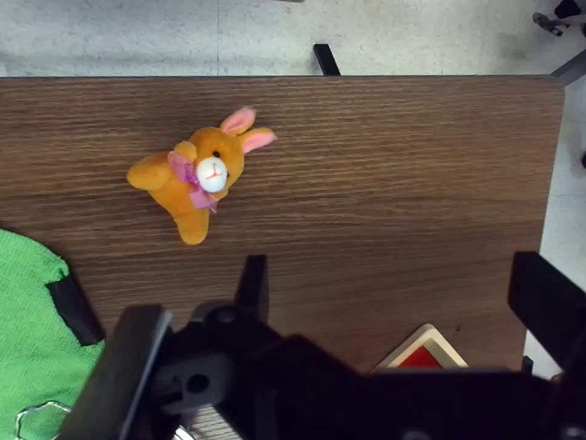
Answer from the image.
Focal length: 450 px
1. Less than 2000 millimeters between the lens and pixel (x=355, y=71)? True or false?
True
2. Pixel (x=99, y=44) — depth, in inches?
Approx. 38.2 inches
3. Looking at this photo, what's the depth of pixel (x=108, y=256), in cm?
Approx. 29.8 centimeters
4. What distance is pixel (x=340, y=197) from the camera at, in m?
Approx. 0.313 meters
